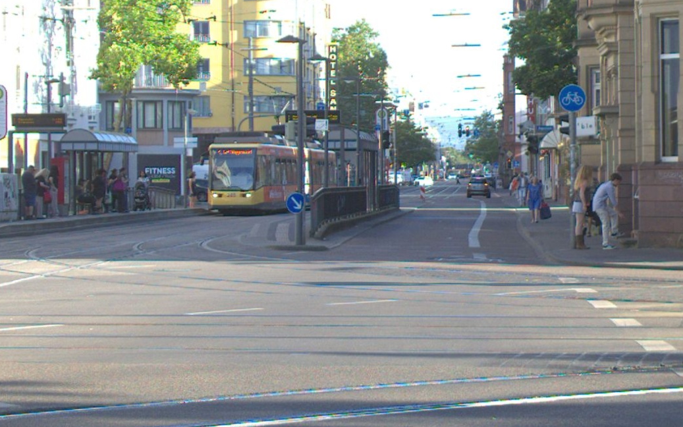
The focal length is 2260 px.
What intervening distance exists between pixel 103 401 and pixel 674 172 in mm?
31978

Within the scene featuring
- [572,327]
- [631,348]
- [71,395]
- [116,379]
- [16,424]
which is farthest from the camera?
[572,327]

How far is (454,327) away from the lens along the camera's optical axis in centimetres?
2172

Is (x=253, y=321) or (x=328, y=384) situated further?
(x=253, y=321)

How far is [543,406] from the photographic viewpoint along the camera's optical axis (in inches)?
561

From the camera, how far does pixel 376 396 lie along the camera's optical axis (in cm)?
1515

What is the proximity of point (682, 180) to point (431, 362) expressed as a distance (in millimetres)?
29019

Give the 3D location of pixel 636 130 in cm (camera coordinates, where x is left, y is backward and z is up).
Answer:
(-711, -5424, 198)

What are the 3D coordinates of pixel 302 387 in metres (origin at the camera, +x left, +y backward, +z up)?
(0.27, -15.73, -1.21)

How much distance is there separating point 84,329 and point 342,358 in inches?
179

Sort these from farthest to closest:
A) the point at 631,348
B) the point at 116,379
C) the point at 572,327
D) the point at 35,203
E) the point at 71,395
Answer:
the point at 35,203
the point at 572,327
the point at 631,348
the point at 116,379
the point at 71,395

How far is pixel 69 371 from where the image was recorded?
54.7ft

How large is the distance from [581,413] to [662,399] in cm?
106

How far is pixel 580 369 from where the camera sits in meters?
16.9

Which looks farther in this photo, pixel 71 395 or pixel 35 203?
pixel 35 203

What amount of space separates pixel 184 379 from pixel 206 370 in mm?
555

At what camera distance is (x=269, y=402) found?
14.7 m

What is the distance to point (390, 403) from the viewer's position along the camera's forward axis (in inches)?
578

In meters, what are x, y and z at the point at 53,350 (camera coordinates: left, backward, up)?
(2.41, -18.99, -1.14)

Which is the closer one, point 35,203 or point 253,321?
point 253,321

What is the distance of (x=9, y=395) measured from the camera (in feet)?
49.5

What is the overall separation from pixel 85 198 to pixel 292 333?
54857 mm

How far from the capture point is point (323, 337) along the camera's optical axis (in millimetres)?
20709
